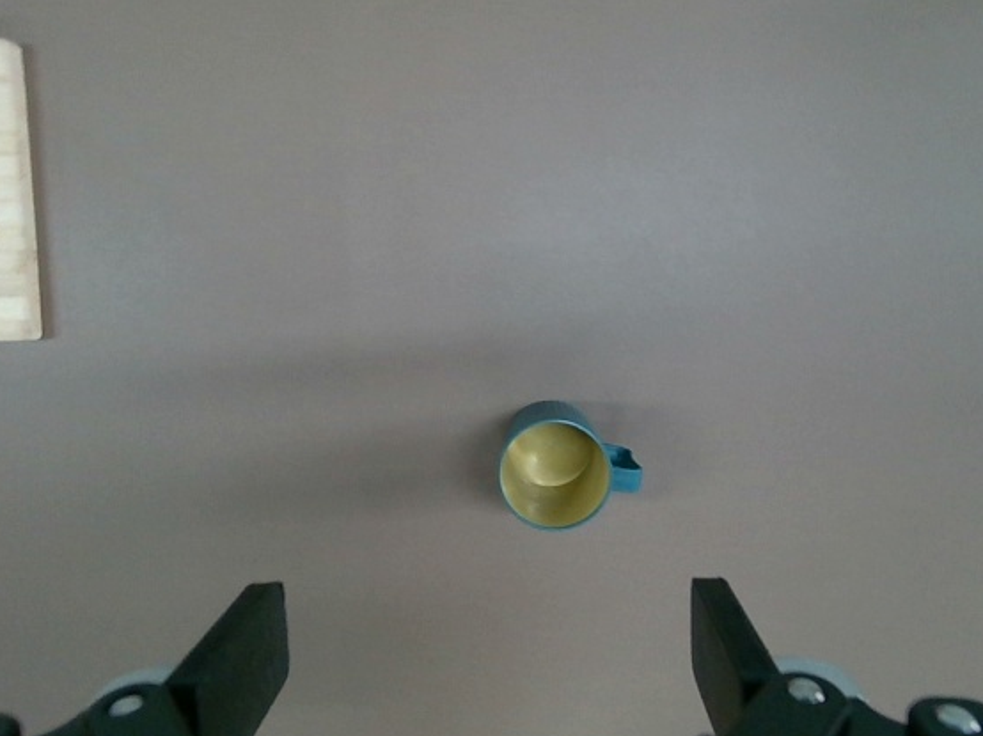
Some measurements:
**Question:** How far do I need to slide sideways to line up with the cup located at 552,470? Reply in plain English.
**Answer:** Best guess: 0.030 m right.

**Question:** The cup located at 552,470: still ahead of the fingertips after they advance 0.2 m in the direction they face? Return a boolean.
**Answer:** True

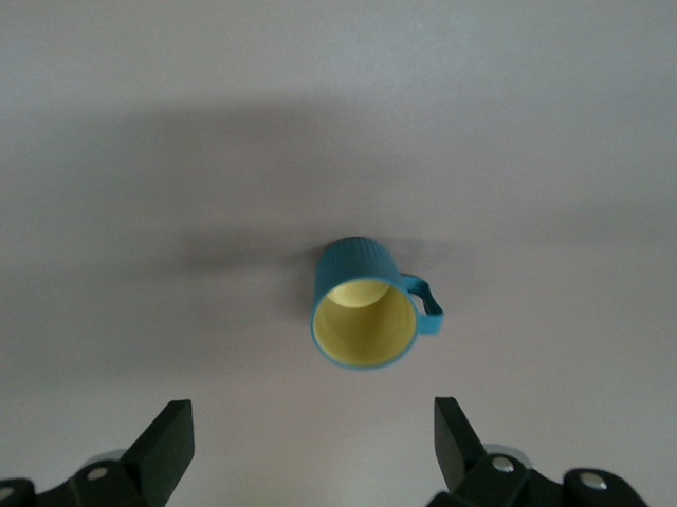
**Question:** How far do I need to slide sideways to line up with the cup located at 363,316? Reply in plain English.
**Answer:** Best guess: 0.034 m right.

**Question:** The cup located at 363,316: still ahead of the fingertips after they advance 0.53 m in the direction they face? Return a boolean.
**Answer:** False

